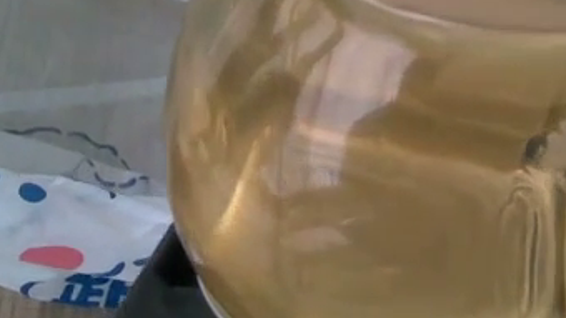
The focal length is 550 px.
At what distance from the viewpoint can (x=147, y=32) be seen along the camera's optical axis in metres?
0.30

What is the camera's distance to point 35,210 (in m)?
0.17

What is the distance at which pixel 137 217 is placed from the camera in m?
0.17

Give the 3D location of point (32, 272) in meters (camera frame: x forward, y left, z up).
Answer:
(0.173, 0.073, -0.033)

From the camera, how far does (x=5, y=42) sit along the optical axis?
263 millimetres

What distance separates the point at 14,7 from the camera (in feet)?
0.88

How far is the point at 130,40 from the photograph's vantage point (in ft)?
0.96

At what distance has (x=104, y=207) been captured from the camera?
169 millimetres

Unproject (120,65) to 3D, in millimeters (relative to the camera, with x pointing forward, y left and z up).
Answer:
(285, 79, 47)

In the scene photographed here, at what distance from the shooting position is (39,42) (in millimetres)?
271

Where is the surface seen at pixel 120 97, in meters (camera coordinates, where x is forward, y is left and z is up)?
(0.274, 0.076, 0.030)

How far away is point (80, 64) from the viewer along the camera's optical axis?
0.28 metres
